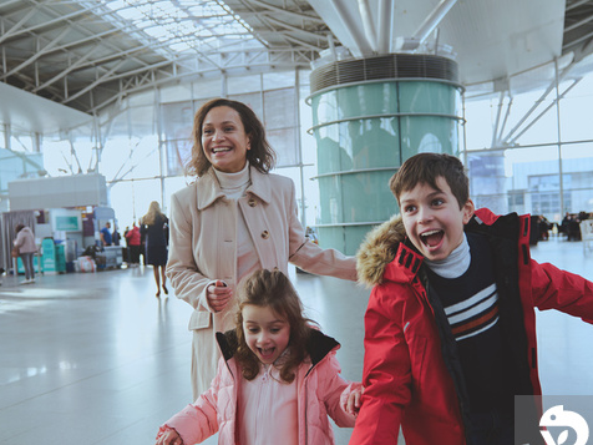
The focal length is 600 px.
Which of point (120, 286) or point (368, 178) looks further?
point (120, 286)

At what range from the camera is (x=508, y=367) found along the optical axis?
1.79 meters

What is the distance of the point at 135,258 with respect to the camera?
2424 centimetres

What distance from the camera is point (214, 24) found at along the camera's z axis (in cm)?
2941

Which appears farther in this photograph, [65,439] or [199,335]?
[65,439]

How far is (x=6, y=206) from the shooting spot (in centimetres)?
3369

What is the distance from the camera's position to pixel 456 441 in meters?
1.67

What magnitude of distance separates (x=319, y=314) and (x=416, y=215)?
665 centimetres

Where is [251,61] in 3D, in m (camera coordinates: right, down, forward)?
(-2.37, -8.45, 32.19)

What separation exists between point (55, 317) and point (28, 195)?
61.0ft

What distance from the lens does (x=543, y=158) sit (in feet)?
93.7

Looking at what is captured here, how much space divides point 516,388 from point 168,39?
103 ft

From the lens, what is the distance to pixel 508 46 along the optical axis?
23.4m

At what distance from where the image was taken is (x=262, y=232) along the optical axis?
2.38 m

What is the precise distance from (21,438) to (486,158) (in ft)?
92.2

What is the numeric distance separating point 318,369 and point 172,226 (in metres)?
0.92

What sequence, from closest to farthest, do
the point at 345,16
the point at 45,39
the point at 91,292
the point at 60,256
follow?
the point at 345,16 < the point at 91,292 < the point at 60,256 < the point at 45,39

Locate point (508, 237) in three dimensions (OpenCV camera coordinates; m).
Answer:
(0.66, 0.05, 1.83)

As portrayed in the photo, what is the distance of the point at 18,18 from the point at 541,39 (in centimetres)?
2163

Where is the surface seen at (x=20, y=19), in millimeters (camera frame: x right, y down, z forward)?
(-11811, -8684, 26625)

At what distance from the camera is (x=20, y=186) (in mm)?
26885

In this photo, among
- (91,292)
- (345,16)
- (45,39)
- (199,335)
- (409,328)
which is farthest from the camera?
(45,39)

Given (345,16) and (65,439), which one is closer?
(65,439)
